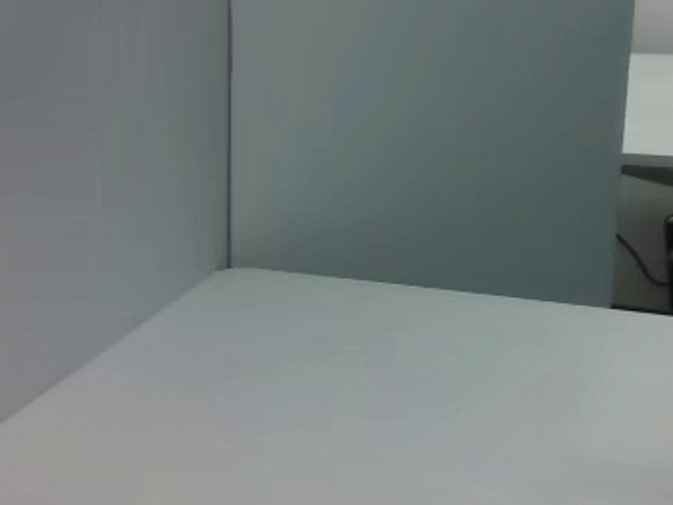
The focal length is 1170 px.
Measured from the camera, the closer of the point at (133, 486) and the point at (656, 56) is the point at (133, 486).
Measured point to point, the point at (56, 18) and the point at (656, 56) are 74.0 in apart.
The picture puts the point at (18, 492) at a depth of 23.0 in.
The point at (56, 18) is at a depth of 25.1 in.
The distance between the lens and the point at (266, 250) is 36.8 in.
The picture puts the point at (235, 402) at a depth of 26.9 in.
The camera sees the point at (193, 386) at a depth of 27.7 in.
